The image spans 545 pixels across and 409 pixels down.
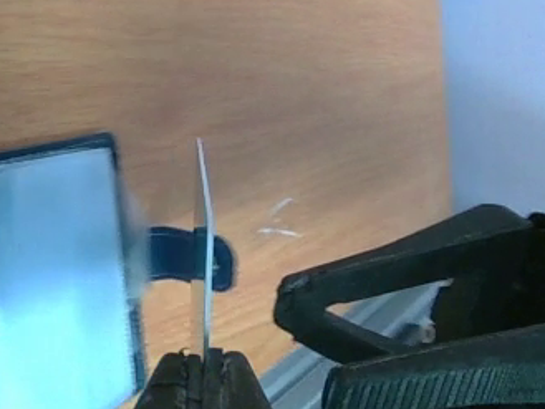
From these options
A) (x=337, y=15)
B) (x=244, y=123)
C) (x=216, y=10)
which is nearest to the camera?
(x=216, y=10)

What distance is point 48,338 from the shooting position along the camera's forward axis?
0.207 metres

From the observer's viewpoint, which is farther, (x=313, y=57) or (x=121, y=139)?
(x=313, y=57)

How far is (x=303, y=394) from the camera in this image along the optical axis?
390 millimetres

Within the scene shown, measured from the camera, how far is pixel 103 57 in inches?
9.47

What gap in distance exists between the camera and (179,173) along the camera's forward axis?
0.934ft

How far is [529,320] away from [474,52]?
0.535 meters

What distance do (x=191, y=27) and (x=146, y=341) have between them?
0.140 metres

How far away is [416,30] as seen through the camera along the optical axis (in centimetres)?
59.0

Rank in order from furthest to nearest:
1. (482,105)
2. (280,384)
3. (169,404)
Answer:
(482,105) > (280,384) > (169,404)

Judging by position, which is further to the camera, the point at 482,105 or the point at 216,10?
the point at 482,105

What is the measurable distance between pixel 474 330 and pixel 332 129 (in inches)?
9.62

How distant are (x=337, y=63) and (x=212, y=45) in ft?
0.482

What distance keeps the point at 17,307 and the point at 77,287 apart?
0.082 ft

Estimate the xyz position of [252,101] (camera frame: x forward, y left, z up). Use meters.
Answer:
(0.338, 0.011, 0.054)

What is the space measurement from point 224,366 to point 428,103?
566 mm

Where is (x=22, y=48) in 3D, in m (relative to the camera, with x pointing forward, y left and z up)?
(0.207, 0.084, 0.052)

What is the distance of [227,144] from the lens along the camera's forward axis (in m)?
0.319

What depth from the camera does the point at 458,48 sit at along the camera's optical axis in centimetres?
69.1

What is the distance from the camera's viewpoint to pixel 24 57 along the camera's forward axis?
0.207 m

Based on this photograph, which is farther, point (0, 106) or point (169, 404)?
point (0, 106)

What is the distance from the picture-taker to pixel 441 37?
2.184 feet

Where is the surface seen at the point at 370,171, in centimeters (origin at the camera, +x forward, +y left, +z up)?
(48.9, -7.1, 2.5)
